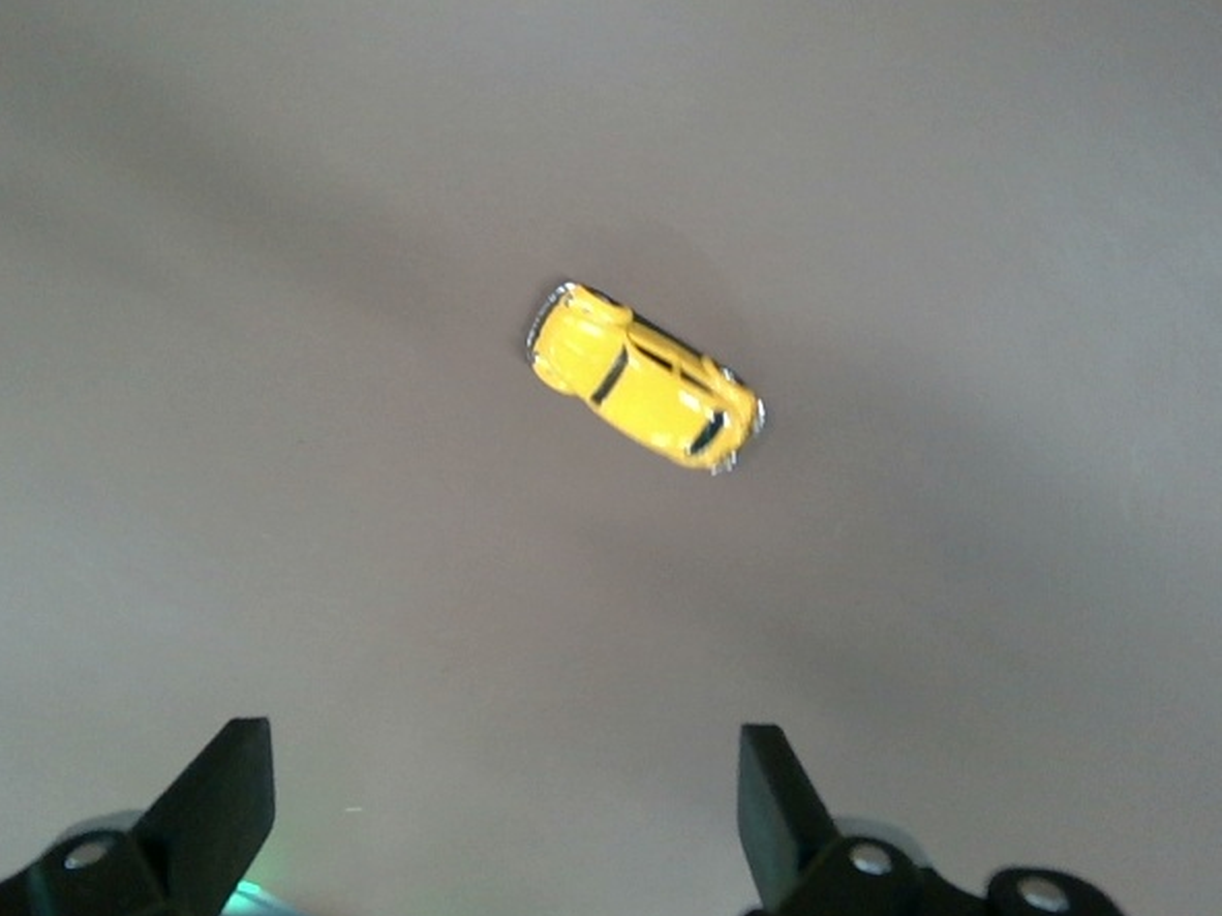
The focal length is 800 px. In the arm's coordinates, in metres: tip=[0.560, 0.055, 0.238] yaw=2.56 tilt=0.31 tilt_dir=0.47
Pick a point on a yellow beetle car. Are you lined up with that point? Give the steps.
Yellow beetle car: at (664, 393)
Where the gripper would land: (608, 411)
Offset right in the picture ~ 0.025 m
Offset up in the picture ~ 0.009 m
Picture right, in the arm's axes = (cos(yaw), sin(yaw)) = (cos(2.56), sin(2.56)) = (-0.836, 0.549)
Picture up, in the arm's axes = (-sin(yaw), cos(yaw)) = (-0.549, -0.836)
Move = offset right * picture right + offset up * picture up = 0.025 * (-0.836, 0.549) + 0.009 * (-0.549, -0.836) = (-0.026, 0.006) m
Target = tip + move = (0.560, 0.055) + (-0.026, 0.006) = (0.534, 0.061) m
Distance to move = sqrt((-0.026)**2 + 0.006**2) = 0.027 m
Lined up (within 0.02 m)? 0.027 >= 0.02, so no
